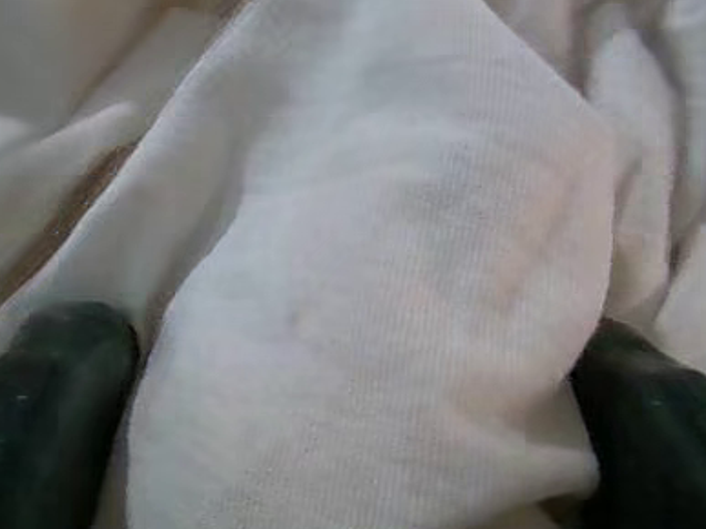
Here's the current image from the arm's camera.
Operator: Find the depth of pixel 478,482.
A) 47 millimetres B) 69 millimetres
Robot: B
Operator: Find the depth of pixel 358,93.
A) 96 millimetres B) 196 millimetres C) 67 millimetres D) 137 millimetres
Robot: A
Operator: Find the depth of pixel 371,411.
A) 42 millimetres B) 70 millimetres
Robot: B
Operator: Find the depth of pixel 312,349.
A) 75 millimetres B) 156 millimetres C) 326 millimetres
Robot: A
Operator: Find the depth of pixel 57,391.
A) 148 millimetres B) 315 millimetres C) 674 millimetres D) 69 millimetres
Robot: D
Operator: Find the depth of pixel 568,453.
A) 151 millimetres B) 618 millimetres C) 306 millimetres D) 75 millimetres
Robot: D
